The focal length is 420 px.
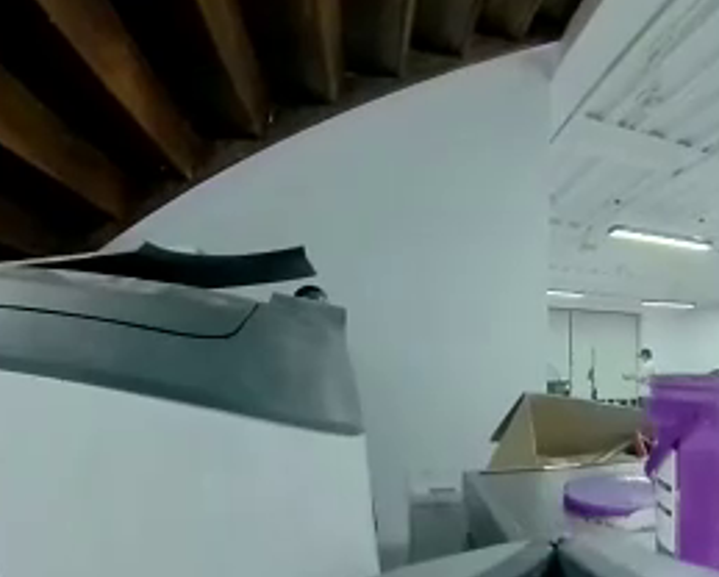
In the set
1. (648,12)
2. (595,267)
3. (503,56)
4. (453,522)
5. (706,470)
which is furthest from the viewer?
(595,267)

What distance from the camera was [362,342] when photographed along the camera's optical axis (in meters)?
1.510

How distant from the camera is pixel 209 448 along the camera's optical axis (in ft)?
0.828

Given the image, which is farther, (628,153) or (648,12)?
(628,153)

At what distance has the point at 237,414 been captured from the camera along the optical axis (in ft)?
0.862

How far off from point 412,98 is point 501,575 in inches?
69.05

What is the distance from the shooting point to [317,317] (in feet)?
1.345

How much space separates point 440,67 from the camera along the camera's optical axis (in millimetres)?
1597

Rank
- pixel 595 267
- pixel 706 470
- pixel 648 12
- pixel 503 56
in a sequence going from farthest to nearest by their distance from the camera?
pixel 595 267 → pixel 503 56 → pixel 648 12 → pixel 706 470

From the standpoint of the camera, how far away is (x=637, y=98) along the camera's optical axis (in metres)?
1.966

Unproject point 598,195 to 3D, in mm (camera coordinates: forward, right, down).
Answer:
(3204, 1980, -874)

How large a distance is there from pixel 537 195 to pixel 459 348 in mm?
723

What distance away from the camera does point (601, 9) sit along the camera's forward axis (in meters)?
1.258

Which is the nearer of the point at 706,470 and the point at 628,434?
the point at 706,470

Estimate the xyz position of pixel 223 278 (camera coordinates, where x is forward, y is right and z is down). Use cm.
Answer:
(46.7, -14.1, -1.1)

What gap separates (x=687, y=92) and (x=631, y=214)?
1763mm

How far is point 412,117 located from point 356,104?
0.215m

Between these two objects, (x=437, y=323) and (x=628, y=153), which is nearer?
(x=437, y=323)

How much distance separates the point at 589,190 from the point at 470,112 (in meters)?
2.086

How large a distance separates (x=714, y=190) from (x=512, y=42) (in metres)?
2.312

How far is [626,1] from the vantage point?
1.184 m

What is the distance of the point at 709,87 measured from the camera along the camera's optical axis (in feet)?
5.393

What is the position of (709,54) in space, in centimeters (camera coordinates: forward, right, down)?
(144.3, 154.9, -125.3)
